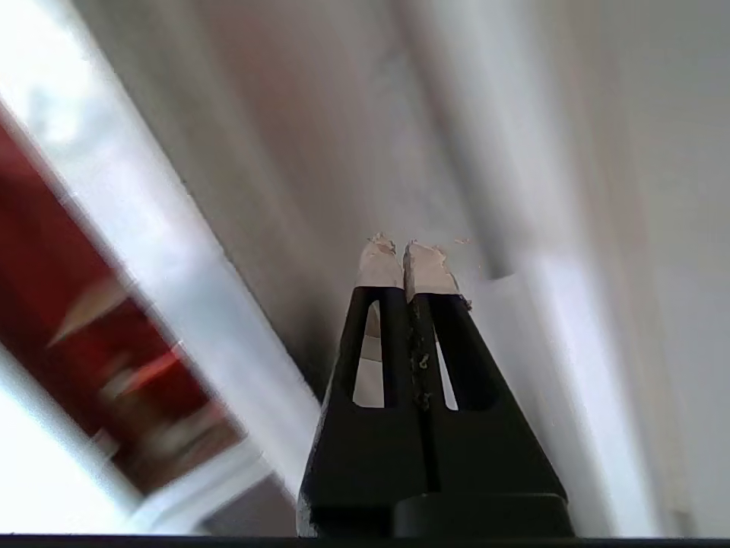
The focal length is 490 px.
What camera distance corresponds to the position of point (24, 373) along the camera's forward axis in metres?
0.580

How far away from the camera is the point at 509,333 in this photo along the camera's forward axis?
775 mm

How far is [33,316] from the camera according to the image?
62.2cm

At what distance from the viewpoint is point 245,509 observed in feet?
2.327

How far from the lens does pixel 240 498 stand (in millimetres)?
700

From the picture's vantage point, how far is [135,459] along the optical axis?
700 mm

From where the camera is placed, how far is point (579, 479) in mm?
953

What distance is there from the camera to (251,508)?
712mm

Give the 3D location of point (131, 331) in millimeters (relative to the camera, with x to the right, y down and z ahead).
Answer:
(-355, 87, 739)

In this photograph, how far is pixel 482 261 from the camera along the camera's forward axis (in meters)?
0.712

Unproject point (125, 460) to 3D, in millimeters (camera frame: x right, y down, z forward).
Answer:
(-342, 265, 689)
